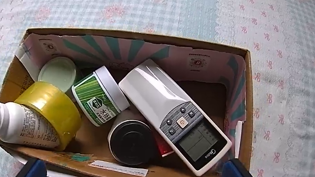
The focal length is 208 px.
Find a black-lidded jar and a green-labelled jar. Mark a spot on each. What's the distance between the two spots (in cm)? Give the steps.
Black-lidded jar: at (132, 137), depth ≈ 24.3 cm
Green-labelled jar: at (100, 94), depth ≈ 25.7 cm
Offset in the image plane ≈ 6.4 cm
Depth offset = 25.7 − 24.3 = 1.4 cm
Straight-line distance = √(offset in the image plane² + depth offset²) = √(6.4² + 1.4²) = 6.6 cm
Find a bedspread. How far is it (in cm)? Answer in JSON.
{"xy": [302, 39], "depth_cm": 30.2}
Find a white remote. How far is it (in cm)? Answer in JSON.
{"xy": [174, 115], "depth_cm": 23.5}
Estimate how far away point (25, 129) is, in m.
0.218
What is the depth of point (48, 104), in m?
0.240
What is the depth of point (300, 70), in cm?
28.4
